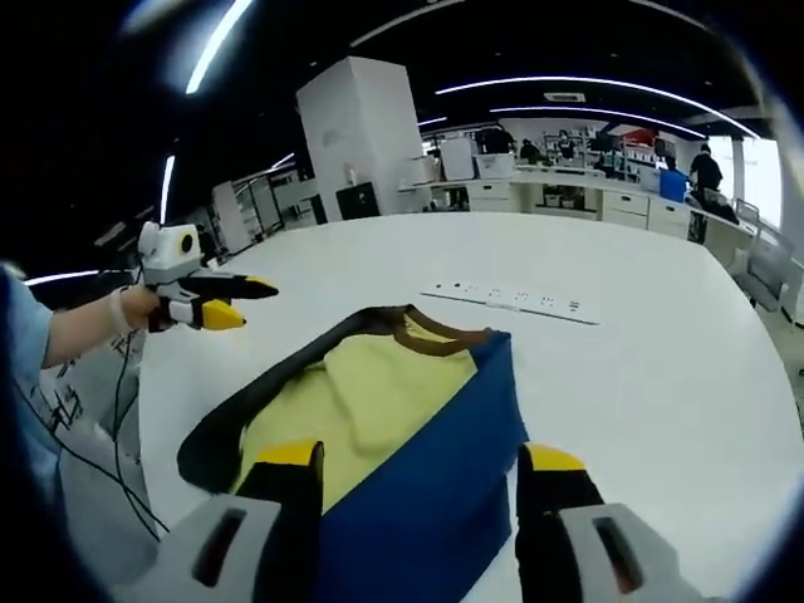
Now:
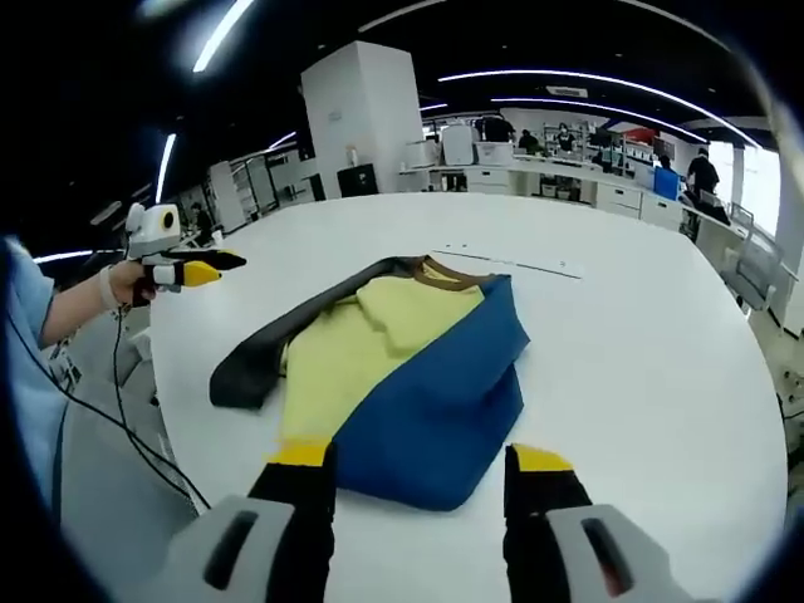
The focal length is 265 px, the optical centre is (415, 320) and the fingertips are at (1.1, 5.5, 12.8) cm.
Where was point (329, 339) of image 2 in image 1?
[292, 419]
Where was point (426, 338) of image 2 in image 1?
[399, 432]
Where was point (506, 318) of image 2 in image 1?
[503, 396]
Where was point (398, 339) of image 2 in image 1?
[365, 433]
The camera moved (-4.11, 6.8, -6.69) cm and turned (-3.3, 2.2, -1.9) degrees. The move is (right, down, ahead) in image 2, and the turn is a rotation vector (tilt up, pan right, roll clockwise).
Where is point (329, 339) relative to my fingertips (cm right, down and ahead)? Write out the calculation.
Match in image 1: (292, 419)
Lens distortion: too large to triangulate
Depth by eye ≈ 32.7 cm
Right of the camera ≈ -11.0 cm
Down from the camera ≈ 2.5 cm
Offset = (right, down, depth) - fingertips = (-11.0, 2.5, 32.7) - (1.1, 5.5, 12.8) = (-12.1, -3.0, 19.9) cm
Would the fingertips close on that exact spot? no
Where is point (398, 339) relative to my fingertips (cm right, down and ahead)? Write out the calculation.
Match in image 1: (365, 433)
Lens distortion: too large to triangulate
Depth by eye ≈ 30.4 cm
Right of the camera = (x - centre x) * depth / focal length = (398 - 415) * 30.4 / 265 = -2.0 cm
Down from the camera = (y - centre y) * depth / focal length = (339 - 320) * 30.4 / 265 = 2.2 cm
Offset = (right, down, depth) - fingertips = (-2.0, 2.2, 30.4) - (1.1, 5.5, 12.8) = (-3.1, -3.3, 17.6) cm
Would the fingertips close on that exact spot? no
